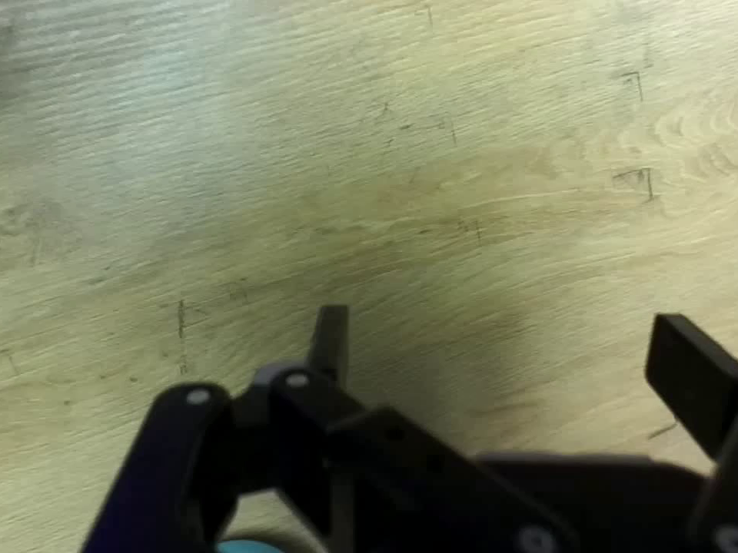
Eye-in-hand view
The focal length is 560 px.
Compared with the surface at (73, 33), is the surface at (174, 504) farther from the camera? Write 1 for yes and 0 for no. 0
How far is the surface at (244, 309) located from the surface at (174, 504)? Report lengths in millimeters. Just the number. 243
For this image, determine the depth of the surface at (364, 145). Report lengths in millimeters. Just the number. 316
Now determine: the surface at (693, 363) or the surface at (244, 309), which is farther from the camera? surface at (244, 309)
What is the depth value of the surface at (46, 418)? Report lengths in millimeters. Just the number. 310
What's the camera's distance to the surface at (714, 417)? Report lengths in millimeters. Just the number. 127
